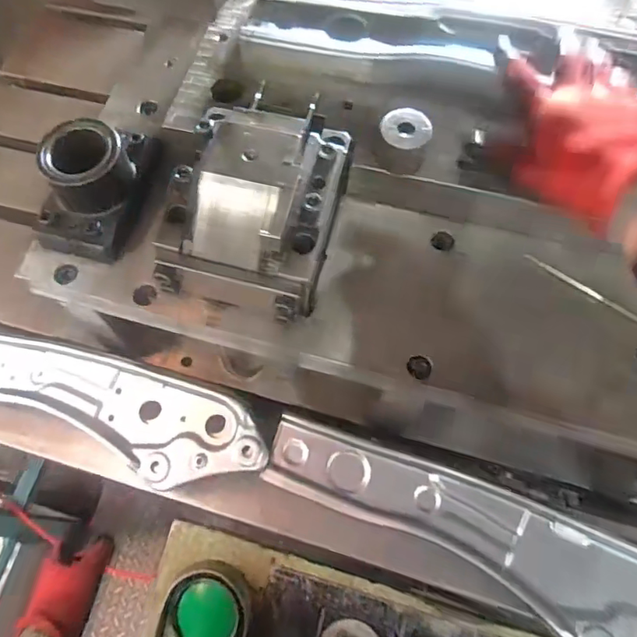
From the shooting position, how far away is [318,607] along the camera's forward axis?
603mm

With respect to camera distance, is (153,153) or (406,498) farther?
(406,498)

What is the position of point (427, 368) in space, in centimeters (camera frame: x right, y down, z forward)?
(8.5, 3.9, 44.4)

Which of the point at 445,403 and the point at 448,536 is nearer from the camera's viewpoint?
the point at 448,536

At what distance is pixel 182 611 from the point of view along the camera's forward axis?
2.049ft

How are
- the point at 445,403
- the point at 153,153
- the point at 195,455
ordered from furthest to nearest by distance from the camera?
the point at 445,403
the point at 195,455
the point at 153,153

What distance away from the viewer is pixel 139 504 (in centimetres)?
133.2

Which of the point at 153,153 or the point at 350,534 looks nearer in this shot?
the point at 153,153

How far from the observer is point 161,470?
571mm

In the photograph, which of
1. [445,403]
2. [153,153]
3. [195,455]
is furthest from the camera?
[445,403]

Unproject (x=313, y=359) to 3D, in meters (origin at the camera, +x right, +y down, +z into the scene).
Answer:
(-0.009, 0.047, 0.651)

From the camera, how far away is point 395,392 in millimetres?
651

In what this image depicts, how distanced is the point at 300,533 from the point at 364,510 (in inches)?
3.31

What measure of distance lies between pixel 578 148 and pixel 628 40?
192mm

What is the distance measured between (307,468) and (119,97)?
0.444m

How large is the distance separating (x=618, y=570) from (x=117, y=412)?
52.1cm

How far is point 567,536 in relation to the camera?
566mm

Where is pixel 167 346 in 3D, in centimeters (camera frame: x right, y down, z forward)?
(-19.4, 3.5, 67.1)

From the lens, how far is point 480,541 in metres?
0.568

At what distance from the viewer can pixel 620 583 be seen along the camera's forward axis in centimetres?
55.1

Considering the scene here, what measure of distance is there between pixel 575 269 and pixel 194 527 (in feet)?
1.561

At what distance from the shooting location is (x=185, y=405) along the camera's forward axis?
59.8 centimetres

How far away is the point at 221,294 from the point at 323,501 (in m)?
0.248
